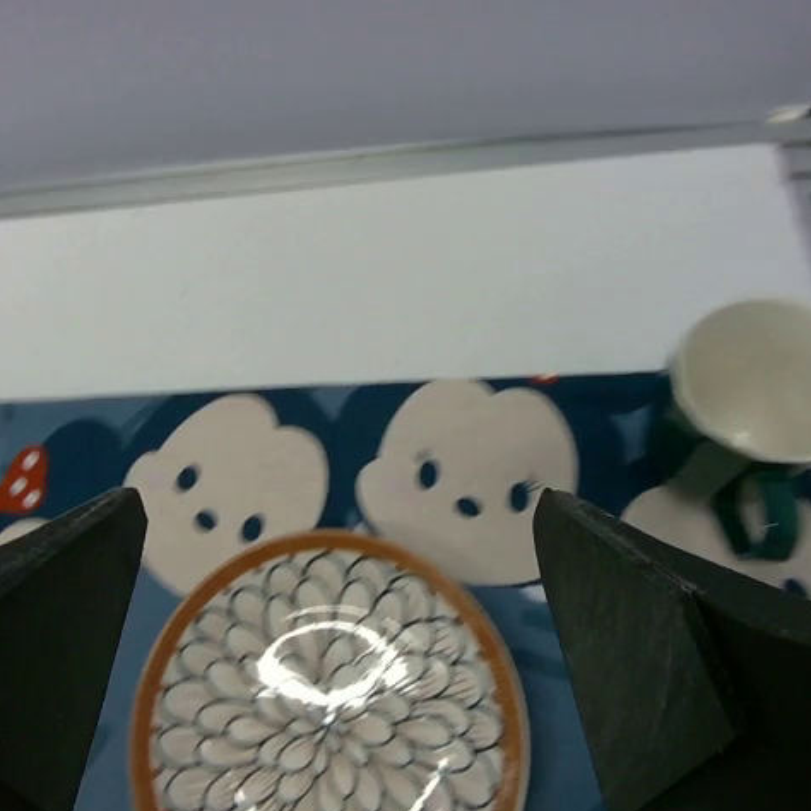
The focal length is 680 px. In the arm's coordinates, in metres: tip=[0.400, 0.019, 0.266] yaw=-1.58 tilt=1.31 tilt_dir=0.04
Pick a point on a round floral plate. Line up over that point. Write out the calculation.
Round floral plate: pixel (327, 680)
Spot straight below the gripper: (415, 641)
Error right in the picture ≈ -0.051 m
Error up in the picture ≈ -0.019 m
Picture right, in the arm's axes = (cos(yaw), sin(yaw)) = (cos(-1.58), sin(-1.58)) = (-0.009, -1.000)
Picture up, in the arm's axes = (-sin(yaw), cos(yaw)) = (1.000, -0.009)
Move = error right · picture right + error up · picture up = -0.051 · (-0.009, -1.000) + (-0.019) · (1.000, -0.009) = (-0.019, 0.051) m
New position = tip + move = (0.400, 0.019) + (-0.019, 0.051) = (0.381, 0.070) m
Length of the move = √((-0.019)² + 0.051²) = 0.054 m
Lined up before the move (within 0.02 m)? 0.054 ≥ 0.02, so no
